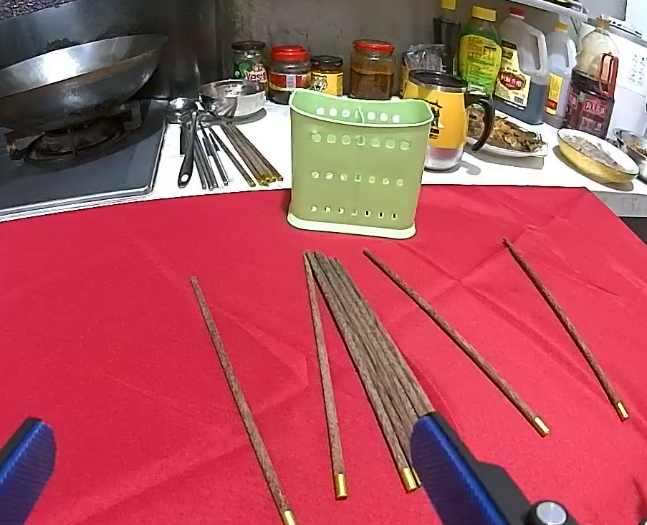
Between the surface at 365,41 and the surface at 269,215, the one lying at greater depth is the surface at 365,41.
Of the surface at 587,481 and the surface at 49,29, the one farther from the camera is the surface at 49,29.
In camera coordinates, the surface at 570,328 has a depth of 0.39 m.
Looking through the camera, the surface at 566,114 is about 0.88 m away.
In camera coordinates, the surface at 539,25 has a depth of 0.84 m.
